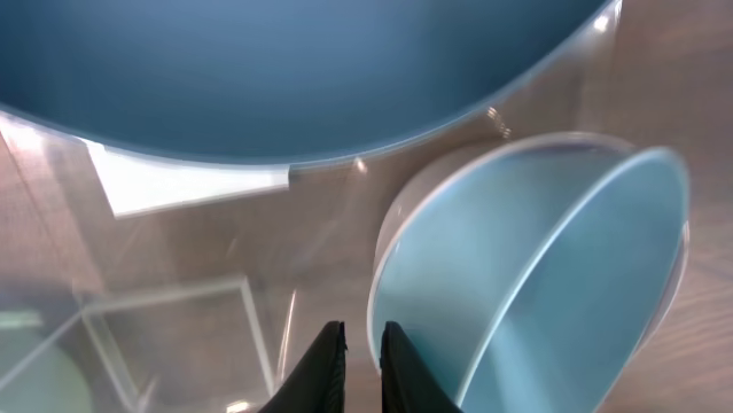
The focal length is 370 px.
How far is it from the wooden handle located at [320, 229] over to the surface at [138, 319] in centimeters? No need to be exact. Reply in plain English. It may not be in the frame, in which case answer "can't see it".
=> can't see it
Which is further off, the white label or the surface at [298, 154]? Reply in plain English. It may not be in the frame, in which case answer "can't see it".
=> Comparing the white label with the surface at [298, 154], the object at greater depth is the white label.
